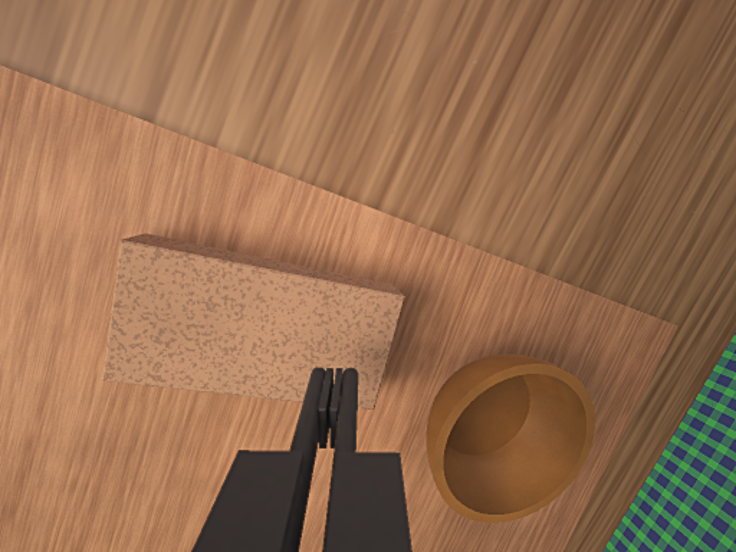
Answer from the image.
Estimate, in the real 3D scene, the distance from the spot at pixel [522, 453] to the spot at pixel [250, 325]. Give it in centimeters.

16.6 cm

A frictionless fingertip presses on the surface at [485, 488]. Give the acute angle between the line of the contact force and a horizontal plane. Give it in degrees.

18°

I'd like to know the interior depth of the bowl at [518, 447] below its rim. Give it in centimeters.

2.9 cm

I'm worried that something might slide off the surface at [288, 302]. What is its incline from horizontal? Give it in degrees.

0°

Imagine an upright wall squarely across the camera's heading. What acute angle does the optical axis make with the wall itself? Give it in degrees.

18°

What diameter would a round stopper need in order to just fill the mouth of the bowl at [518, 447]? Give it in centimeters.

7.6 cm

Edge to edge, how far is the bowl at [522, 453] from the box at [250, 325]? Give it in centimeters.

2.8 cm

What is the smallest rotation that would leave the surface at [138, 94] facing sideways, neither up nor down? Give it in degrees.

90°

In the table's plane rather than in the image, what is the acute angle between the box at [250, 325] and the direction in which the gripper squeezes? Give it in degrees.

13°

